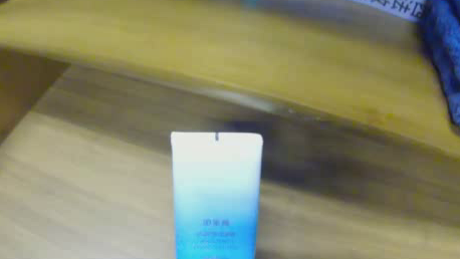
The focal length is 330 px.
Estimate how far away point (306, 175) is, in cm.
25.6
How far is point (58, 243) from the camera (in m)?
0.206
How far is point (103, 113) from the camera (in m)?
0.277
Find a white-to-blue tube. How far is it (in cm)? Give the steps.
Pixel: (214, 156)
Edges: (176, 244), (255, 244)
Size in the image = 255 − 176 = 79 px
Real size ≈ 3.2 cm
Distance from the camera = focal length × real size ÷ size in the image = 330 × 3.2 ÷ 79 = 13.4 cm
